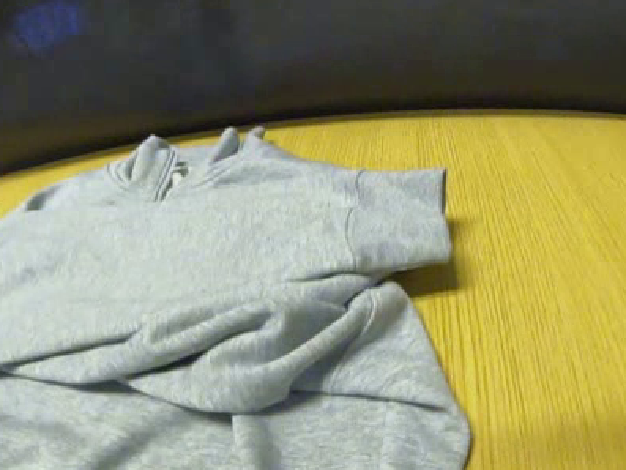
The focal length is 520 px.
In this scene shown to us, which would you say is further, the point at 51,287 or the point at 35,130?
the point at 35,130

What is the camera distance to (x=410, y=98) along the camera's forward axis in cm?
55.7

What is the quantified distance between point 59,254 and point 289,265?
21.1 cm

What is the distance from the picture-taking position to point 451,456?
0.197 m

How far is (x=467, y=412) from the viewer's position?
0.735 ft

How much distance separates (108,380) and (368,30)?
1.515 feet

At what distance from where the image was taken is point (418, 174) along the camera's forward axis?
1.108 feet

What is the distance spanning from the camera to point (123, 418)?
0.782 ft

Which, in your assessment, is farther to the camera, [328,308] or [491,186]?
[491,186]

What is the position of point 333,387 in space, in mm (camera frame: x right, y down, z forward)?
(10, 85, 241)

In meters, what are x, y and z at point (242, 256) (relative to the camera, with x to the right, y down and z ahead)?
(-0.046, 0.015, 0.324)

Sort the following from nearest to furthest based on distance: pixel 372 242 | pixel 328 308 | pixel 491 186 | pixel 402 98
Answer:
pixel 328 308 → pixel 372 242 → pixel 491 186 → pixel 402 98

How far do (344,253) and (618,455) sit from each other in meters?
0.195

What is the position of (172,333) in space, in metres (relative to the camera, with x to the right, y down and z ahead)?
(-0.074, 0.056, 0.254)

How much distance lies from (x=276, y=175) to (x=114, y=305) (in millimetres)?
201

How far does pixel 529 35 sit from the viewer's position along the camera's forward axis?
0.484 metres

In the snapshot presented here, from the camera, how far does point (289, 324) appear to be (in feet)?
0.810

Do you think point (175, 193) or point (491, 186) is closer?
point (491, 186)

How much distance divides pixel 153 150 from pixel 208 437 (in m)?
0.421

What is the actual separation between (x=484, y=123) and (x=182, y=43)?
0.352m

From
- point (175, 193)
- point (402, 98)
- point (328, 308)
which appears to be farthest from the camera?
point (402, 98)

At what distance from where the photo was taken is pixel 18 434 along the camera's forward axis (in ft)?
0.770

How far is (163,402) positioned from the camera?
9.66 inches
